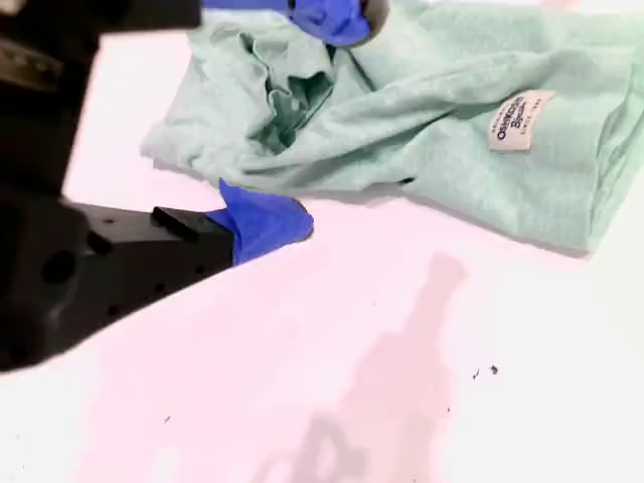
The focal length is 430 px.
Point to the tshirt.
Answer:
[453,122]

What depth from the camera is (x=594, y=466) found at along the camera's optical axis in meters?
0.141

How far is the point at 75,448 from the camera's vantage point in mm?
253

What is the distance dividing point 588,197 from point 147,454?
0.243 m

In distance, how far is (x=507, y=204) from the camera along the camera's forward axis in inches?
6.79

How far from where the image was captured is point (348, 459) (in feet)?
0.586

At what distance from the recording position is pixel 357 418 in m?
0.183

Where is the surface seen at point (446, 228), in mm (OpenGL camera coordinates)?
(45, 2, -193)

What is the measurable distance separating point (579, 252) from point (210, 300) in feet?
0.604

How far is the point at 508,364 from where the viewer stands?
163 mm

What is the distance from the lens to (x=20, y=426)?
0.282 m

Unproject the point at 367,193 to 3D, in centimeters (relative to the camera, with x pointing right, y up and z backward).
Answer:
(1.2, 2.2, -21.9)

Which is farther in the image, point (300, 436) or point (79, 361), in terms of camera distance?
point (79, 361)

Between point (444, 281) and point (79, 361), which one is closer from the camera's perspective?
point (444, 281)

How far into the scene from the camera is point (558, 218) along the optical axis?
0.528 ft

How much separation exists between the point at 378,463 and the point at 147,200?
23.3cm

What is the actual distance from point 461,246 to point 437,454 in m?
0.089
